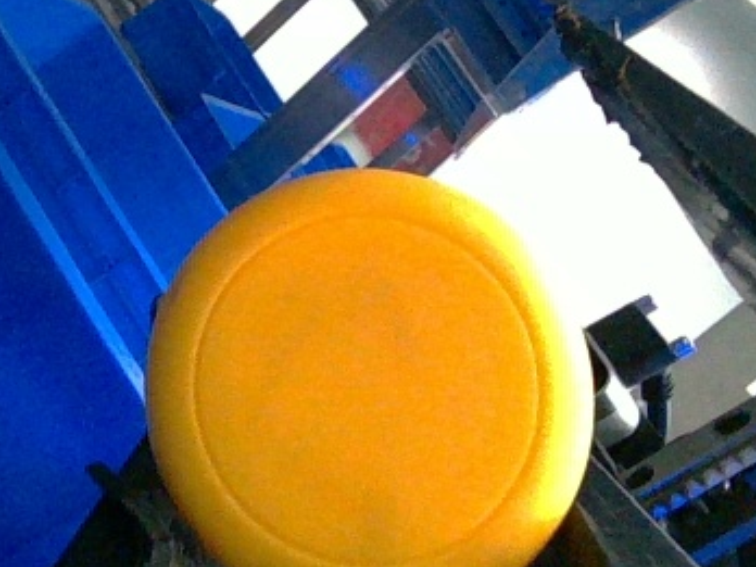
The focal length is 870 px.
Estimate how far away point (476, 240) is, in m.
0.073
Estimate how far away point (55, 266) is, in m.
0.457
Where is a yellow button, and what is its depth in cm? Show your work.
Position in the image: (372, 379)
Opposite edges: (185, 514), (541, 288)
Size in the image = √((541 - 185)² + (514 - 288)²) = 422 px
Physical size ≈ 3.5 cm
Depth = focal length × physical size / size in the image = 870 × 3.5 / 422 = 7.2 cm
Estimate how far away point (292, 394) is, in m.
0.071
